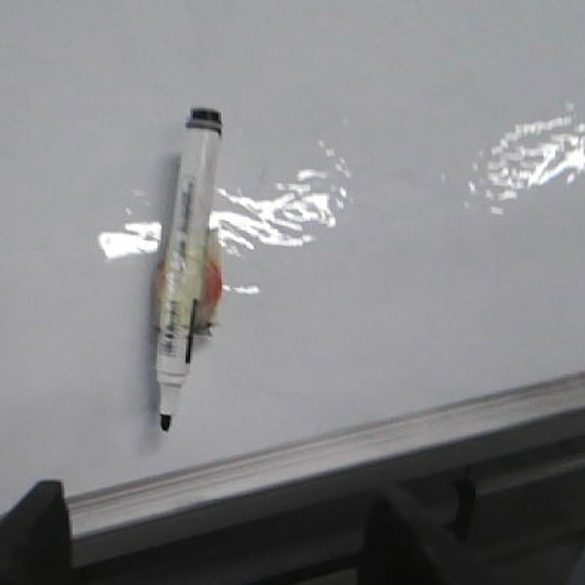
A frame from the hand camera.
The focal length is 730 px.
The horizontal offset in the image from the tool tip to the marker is 1.2 cm left.
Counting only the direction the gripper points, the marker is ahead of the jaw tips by 19.2 cm.
